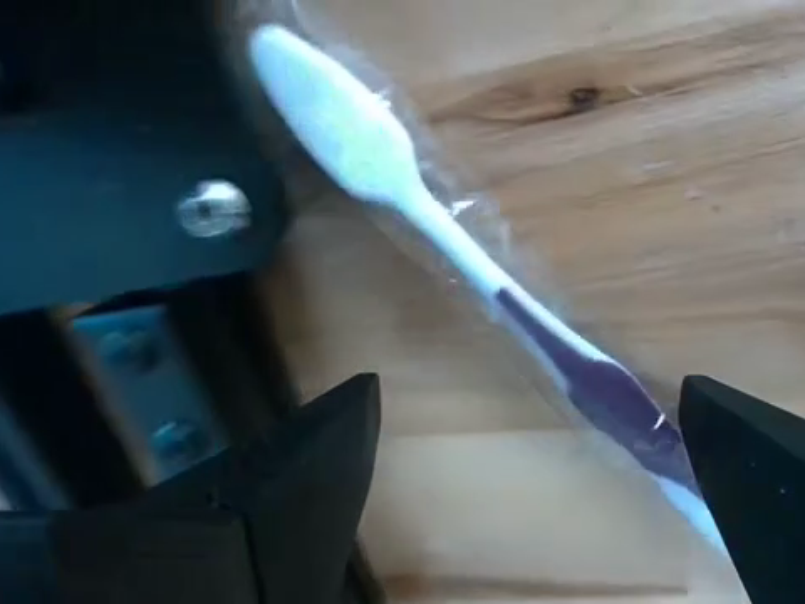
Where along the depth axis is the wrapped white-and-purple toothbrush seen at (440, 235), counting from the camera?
3.8in
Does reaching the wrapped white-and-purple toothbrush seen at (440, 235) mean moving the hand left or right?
Left
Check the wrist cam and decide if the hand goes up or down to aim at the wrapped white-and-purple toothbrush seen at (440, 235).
Up
